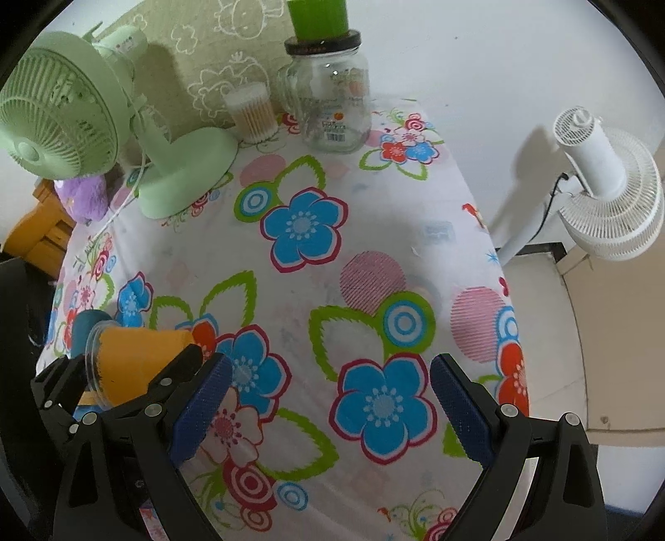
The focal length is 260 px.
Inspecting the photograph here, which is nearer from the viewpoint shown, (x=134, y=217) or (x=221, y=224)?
(x=221, y=224)

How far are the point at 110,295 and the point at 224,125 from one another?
1.025 ft

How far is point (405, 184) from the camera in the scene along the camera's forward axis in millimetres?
240

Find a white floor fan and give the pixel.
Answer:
(602, 192)

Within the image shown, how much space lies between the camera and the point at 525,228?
1.395 ft

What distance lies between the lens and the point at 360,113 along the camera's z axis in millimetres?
220

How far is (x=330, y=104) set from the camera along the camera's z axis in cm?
20.3

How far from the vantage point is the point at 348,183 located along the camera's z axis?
0.249 meters

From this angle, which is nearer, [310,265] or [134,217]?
[310,265]

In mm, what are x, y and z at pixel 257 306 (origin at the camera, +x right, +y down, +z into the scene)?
(-62, 19, 212)

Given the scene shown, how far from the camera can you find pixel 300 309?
0.678 feet

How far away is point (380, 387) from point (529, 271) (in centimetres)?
111.2

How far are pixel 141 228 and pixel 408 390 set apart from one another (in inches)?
14.67

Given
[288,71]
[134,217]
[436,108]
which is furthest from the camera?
[436,108]

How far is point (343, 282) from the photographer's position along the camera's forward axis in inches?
8.28

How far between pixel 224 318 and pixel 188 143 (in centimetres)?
28.2

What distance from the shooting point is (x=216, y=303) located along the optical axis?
0.720 ft

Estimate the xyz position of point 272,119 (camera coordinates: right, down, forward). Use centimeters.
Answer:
(-7.7, -22.0, 28.4)

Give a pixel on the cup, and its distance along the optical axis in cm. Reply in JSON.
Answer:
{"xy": [133, 366], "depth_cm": 13.0}
